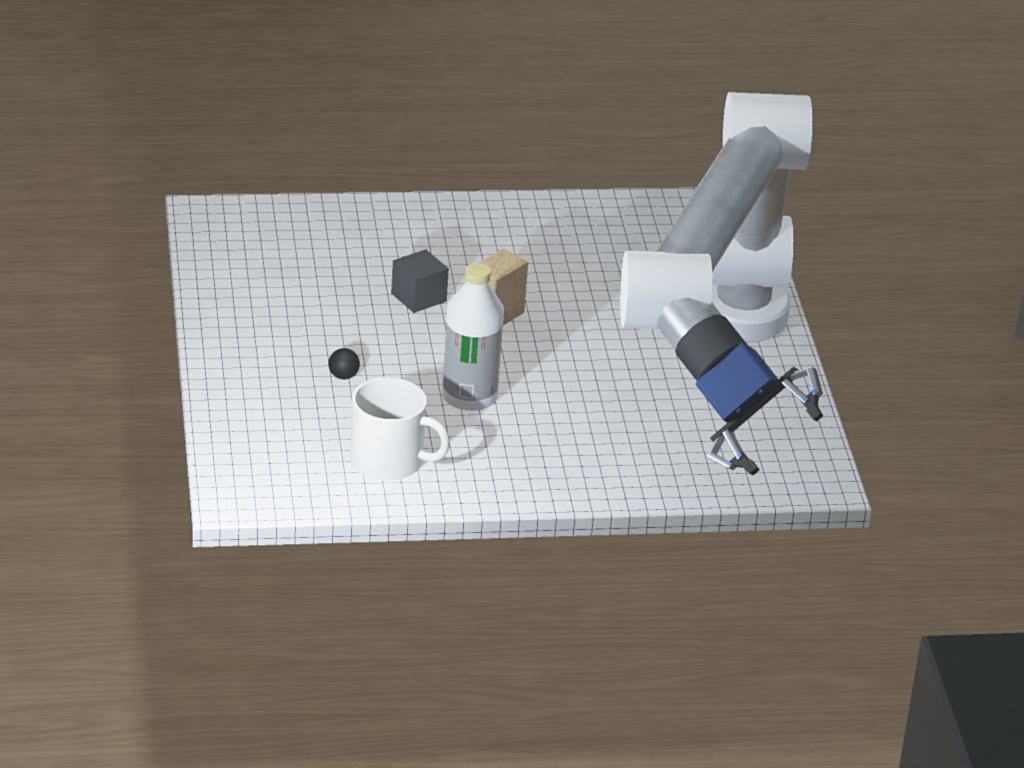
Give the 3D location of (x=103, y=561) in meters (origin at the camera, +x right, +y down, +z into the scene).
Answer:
(-0.625, 0.272, 5.301)

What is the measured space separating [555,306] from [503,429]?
0.282 metres

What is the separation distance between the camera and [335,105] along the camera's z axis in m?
6.438

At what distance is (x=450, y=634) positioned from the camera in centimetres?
521.1

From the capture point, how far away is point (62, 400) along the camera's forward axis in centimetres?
563.2

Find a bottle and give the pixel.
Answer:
[473,343]

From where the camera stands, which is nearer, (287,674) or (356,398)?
(356,398)

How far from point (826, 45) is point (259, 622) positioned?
2.087 m

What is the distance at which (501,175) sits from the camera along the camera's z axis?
247.05 inches

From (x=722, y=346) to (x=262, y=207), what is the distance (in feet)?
2.804

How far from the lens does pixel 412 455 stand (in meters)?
4.141

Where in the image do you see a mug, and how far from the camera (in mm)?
(391,429), 4103 mm

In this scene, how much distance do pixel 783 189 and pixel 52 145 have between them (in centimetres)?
227.4

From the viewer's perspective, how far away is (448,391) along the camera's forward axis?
168.16 inches

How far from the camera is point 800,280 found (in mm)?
6056

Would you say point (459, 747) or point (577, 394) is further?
point (459, 747)

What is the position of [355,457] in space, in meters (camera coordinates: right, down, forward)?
(-0.188, 0.088, 4.152)

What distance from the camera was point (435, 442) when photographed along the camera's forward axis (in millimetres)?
4214
